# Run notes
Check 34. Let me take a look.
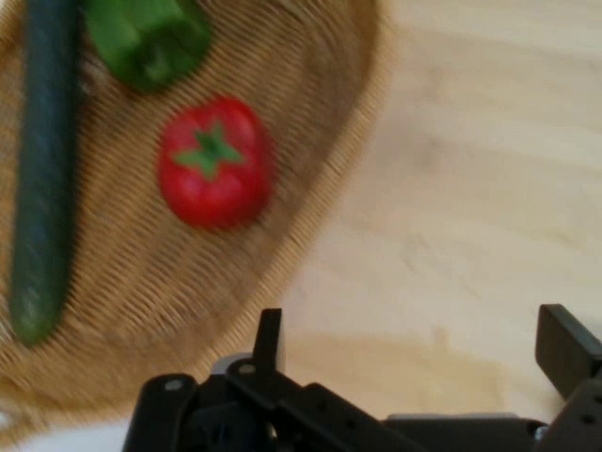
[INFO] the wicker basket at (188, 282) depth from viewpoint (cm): 36.9
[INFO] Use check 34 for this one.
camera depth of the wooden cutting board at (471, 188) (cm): 35.5
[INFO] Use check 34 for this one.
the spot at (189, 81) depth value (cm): 39.5
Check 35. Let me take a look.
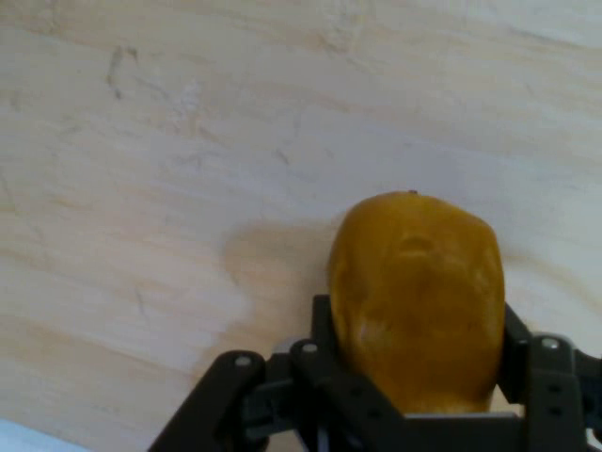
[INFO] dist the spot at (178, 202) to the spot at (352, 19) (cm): 10.0
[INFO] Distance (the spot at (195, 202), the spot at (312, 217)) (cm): 4.8
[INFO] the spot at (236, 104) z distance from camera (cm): 22.8
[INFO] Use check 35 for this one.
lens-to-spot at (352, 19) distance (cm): 22.2
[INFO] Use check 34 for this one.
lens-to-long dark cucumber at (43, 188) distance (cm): 36.7
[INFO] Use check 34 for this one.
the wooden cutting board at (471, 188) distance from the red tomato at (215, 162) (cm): 15.8
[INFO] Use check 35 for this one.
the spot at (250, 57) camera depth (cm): 22.7
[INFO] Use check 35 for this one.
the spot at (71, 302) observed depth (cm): 23.8
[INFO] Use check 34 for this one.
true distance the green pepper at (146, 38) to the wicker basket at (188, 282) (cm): 15.7
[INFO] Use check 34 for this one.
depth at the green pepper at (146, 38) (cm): 36.2
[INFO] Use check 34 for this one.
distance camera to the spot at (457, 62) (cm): 37.2
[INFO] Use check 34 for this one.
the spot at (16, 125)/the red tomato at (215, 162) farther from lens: spot at (16, 125)
